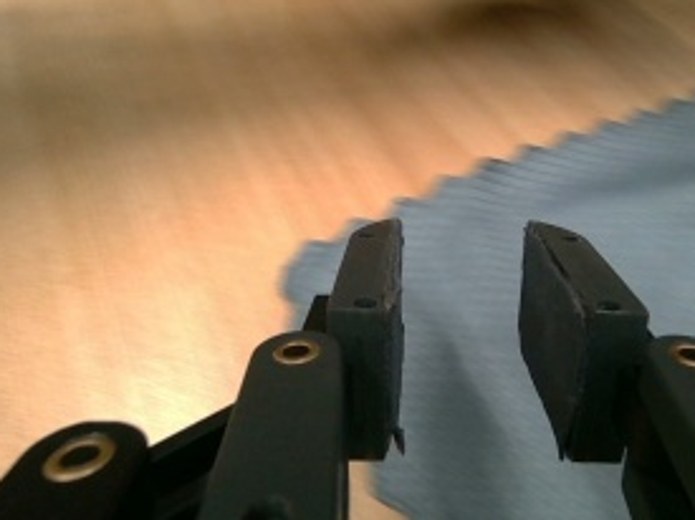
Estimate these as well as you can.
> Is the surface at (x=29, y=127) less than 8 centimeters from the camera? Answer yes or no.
No
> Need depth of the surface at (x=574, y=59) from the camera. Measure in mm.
180
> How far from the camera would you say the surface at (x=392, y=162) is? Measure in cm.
16.3
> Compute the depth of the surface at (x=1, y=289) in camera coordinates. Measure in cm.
15.5
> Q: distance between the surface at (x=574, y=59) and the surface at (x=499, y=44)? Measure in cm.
2.7
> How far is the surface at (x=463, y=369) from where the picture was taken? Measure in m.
0.127
